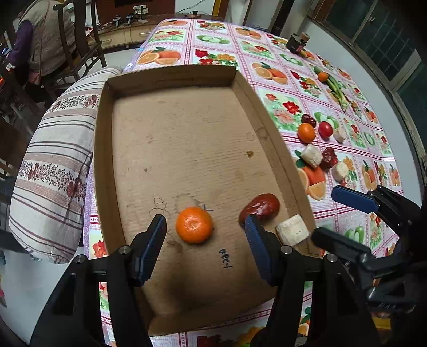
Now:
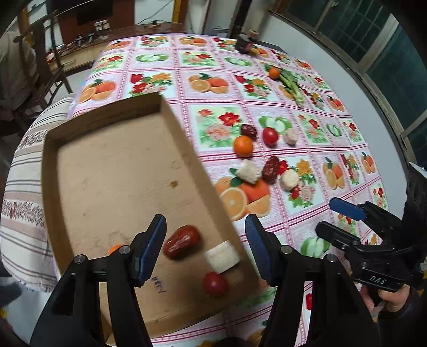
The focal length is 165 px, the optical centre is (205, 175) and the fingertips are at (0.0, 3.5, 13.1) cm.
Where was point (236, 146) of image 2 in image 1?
[300, 131]
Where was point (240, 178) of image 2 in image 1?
[304, 160]
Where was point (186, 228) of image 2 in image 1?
[267, 196]
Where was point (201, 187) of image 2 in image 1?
[274, 161]
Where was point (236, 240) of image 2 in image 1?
[309, 214]
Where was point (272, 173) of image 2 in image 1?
[330, 161]
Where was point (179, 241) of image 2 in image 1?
[261, 208]
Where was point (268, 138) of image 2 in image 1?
[324, 131]
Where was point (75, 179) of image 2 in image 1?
[135, 133]
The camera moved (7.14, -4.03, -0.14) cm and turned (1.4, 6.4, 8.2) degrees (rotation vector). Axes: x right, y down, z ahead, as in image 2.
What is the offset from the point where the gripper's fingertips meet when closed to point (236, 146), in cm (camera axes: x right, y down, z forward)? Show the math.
Same point in image 1: (300, 131)
Lens distortion: too large to triangulate
Depth by eye ≈ 24.6 cm
Right of the camera = (x - centre x) × depth / focal length = (236 - 205) × 24.6 / 165 = 4.6 cm
Down from the camera = (y - centre y) × depth / focal length = (146 - 175) × 24.6 / 165 = -4.3 cm
Offset = (right, down, depth) - fingertips = (4.6, -4.3, 24.6) - (0.0, 3.5, 13.1) = (4.6, -7.8, 11.5) cm
Between the fingers? no
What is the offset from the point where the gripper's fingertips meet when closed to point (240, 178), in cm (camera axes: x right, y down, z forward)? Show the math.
Same point in image 1: (304, 160)
Lens distortion: too large to triangulate
Depth by eye ≈ 24.3 cm
Right of the camera = (x - centre x) × depth / focal length = (240 - 205) × 24.3 / 165 = 5.2 cm
Down from the camera = (y - centre y) × depth / focal length = (178 - 175) × 24.3 / 165 = 0.4 cm
Offset = (right, down, depth) - fingertips = (5.2, 0.4, 24.3) - (0.0, 3.5, 13.1) = (5.2, -3.1, 11.2) cm
Between the fingers? no
